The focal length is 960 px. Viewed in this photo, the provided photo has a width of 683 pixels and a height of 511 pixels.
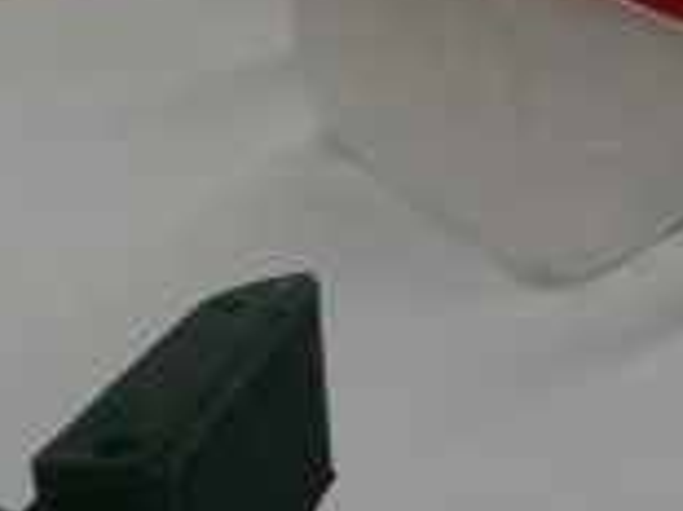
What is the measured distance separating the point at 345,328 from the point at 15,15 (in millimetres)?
242

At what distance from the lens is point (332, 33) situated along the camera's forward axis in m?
0.291

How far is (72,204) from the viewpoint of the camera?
0.319m

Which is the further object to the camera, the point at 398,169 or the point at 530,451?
the point at 398,169

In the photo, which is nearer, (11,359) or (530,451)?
(530,451)

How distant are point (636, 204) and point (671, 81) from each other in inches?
1.46

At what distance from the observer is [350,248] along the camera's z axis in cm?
29.1

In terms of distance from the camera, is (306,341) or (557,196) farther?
(557,196)

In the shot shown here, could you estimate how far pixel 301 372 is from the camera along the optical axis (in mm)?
96

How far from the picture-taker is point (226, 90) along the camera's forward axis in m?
0.372

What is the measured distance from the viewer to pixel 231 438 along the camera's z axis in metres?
0.080

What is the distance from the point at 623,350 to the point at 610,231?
35mm

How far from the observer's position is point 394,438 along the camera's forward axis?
0.230 meters

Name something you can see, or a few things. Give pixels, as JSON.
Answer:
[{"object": "tub", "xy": [561, 107]}]

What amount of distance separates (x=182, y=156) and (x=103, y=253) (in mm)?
53

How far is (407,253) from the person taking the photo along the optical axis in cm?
28.6

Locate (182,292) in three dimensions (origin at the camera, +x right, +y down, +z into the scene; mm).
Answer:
(-42, 11, 281)

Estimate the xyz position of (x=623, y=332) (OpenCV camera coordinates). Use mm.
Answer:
(76, 21, 251)
